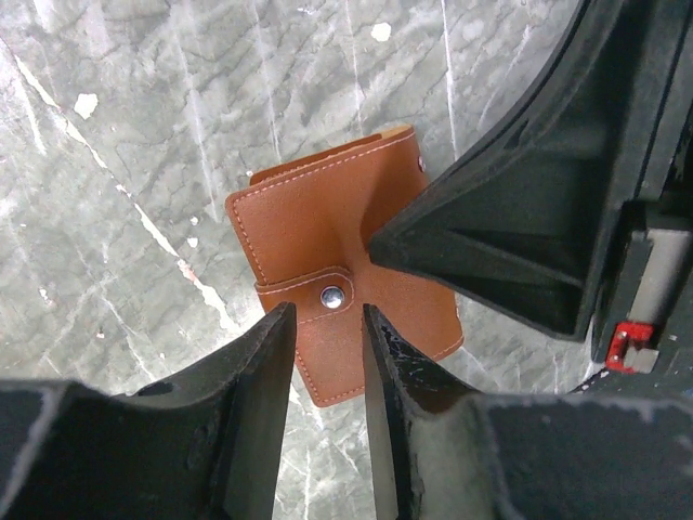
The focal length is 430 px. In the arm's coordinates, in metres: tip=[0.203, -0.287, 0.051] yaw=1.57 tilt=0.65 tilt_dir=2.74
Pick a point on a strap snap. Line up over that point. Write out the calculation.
Strap snap: pixel (331, 294)
Going straight down, the gripper lands at: (332, 292)
Offset right in the image ~ 0.000 m
Offset up in the image ~ -0.001 m
Image right, in the arm's axes = (cos(yaw), sin(yaw)) = (cos(1.57), sin(1.57)) = (0.001, 1.000)
Image up, in the arm's axes = (-sin(yaw), cos(yaw)) = (-1.000, 0.001)
Move = offset right * image right + offset up * image up = 0.000 * (0.001, 1.000) + (-0.001) * (-1.000, 0.001) = (0.001, 0.000) m
New position = tip + move = (0.203, -0.287) + (0.001, 0.000) = (0.204, -0.287) m
Length of the move = sqrt(0.001**2 + 0.000**2) = 0.001 m
Lined up already (within 0.02 m)? 0.001 < 0.02, so yes
